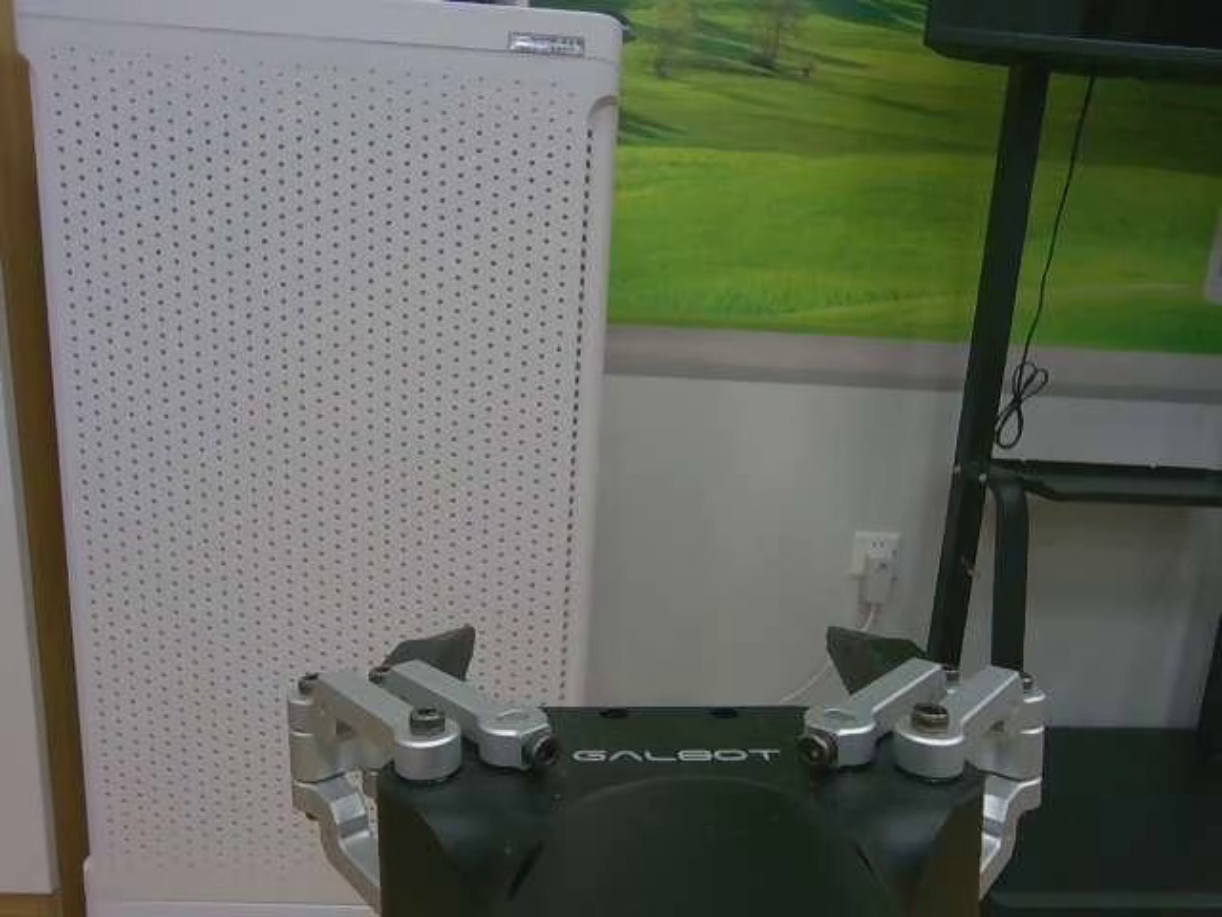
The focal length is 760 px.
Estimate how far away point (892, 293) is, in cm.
126.7
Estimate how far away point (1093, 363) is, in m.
1.299
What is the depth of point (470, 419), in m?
0.764
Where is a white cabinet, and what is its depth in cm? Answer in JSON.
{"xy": [316, 440], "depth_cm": 76.3}
